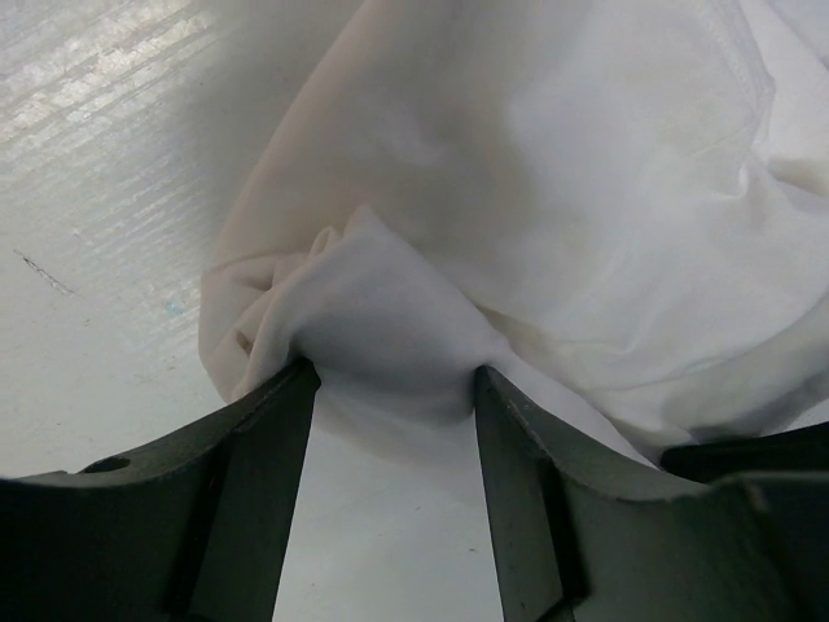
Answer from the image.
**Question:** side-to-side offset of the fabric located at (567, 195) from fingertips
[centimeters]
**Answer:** 5.5 centimetres to the right

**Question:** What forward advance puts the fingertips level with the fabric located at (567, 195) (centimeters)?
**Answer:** 5.1 centimetres

